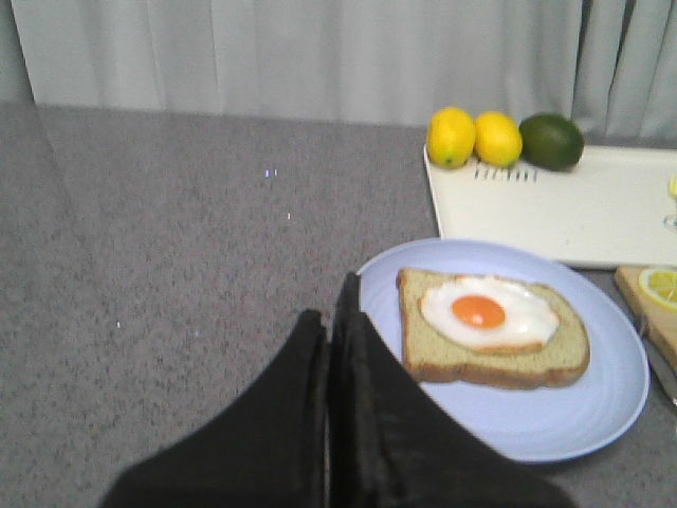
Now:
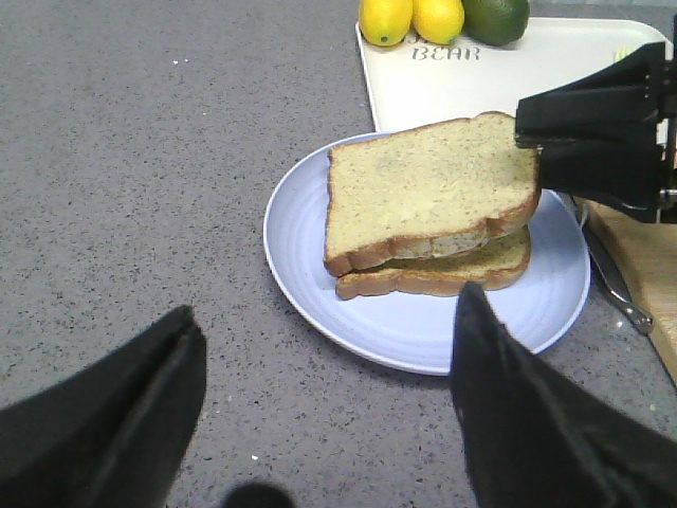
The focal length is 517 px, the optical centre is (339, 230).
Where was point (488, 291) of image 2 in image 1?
[547, 389]
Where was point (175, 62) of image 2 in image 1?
[266, 173]
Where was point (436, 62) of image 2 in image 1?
[496, 182]
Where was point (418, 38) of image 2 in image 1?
[479, 161]
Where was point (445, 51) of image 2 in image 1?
[505, 173]
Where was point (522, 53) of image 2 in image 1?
[576, 177]
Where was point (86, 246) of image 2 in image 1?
[184, 319]
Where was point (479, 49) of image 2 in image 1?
[537, 172]
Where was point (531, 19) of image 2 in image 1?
[586, 148]
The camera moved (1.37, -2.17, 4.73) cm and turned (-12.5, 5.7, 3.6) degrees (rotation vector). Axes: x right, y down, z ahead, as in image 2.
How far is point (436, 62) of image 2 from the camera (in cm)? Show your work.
Same point in image 1: (496, 182)
Lens distortion: small
Without the rotation = (496, 182) rotated by (12.5, -5.7, -3.6) degrees = (440, 58)
Shift in x = 440 − 436 = 4 px, too small to triangulate
Estimated depth ≈ 57.9 cm
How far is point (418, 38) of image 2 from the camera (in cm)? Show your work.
Same point in image 1: (479, 161)
Lens distortion: small
Without the rotation = (479, 161) rotated by (12.5, -5.7, -3.6) degrees = (423, 36)
Shift in x = 423 − 418 = 5 px, too small to triangulate
Estimated depth ≈ 61.6 cm
